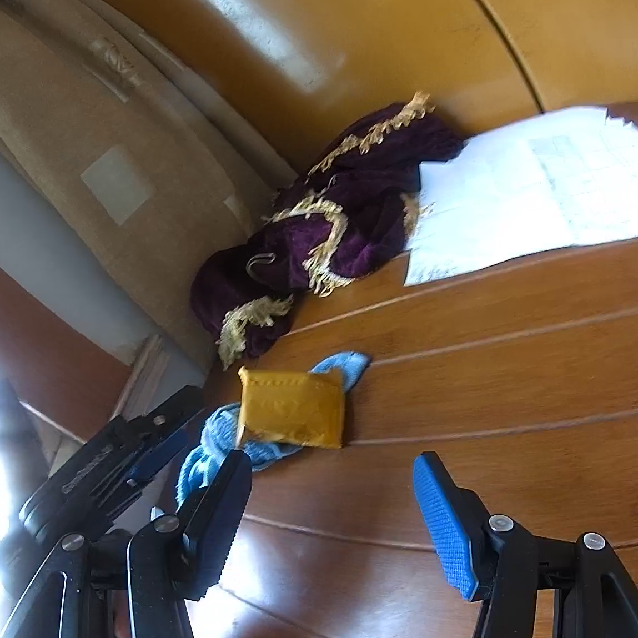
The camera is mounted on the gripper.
- Assess: is the yellow foil packet at pixel (294, 407) narrow enough for a finger spread of 3.5 inches?
- Yes
- Camera directions only: what left/right, up/down and forward/back move takes the blue cloth at pixel (202, 465) to the yellow foil packet at pixel (294, 407)? Measure in inches.
- Right 3.4 inches, up 2.3 inches, back 1.7 inches
